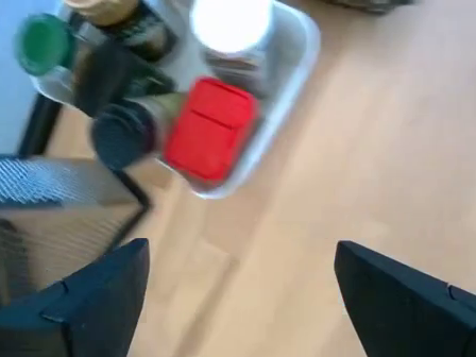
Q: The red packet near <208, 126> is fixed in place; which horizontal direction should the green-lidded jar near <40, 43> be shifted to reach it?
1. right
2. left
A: 1
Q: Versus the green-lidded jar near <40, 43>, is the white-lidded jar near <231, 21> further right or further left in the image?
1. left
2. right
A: 2
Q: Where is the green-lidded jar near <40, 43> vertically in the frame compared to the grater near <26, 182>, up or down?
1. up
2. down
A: 1
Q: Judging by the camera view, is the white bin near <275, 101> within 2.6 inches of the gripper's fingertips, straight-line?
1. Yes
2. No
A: 2
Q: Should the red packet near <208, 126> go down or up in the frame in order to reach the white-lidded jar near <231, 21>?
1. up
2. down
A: 1
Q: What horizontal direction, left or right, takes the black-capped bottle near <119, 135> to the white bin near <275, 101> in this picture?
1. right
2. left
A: 1
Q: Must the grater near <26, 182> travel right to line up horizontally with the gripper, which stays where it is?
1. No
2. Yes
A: 2
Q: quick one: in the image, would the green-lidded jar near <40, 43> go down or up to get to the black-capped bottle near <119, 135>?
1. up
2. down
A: 2
